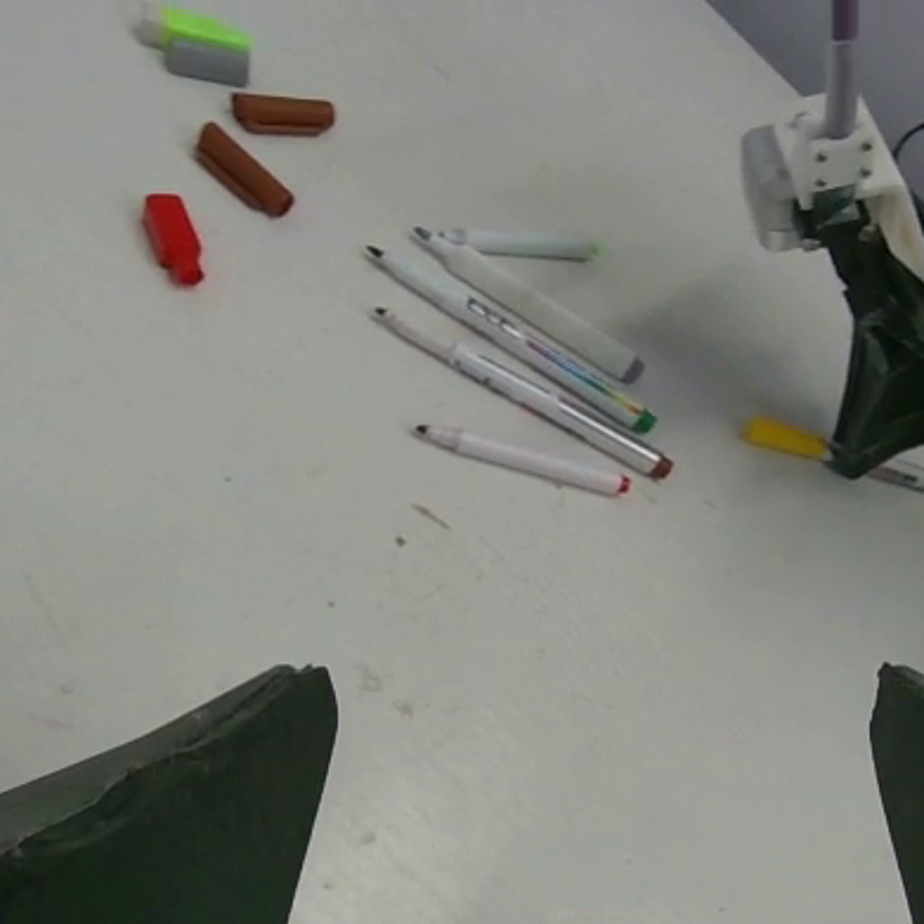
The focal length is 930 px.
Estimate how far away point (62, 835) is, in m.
0.080
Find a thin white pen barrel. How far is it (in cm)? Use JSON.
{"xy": [556, 320], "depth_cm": 39.4}
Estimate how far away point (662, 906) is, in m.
0.294
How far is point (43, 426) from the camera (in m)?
0.273
